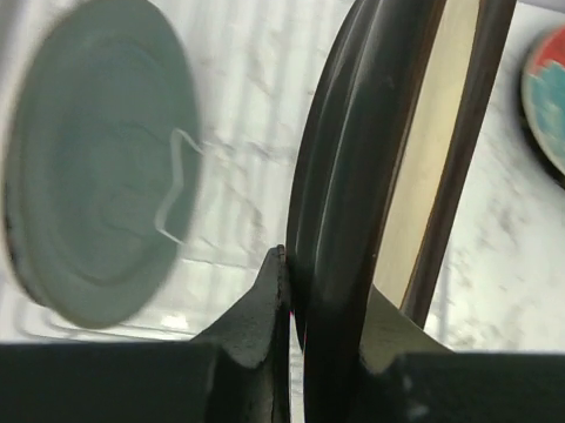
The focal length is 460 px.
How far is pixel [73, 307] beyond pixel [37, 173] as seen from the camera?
4.1 cm

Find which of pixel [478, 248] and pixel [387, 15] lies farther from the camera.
Pixel [478, 248]

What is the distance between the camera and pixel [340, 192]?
9.0 cm

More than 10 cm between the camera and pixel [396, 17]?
No

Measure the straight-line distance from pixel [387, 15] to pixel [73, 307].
25.2 cm

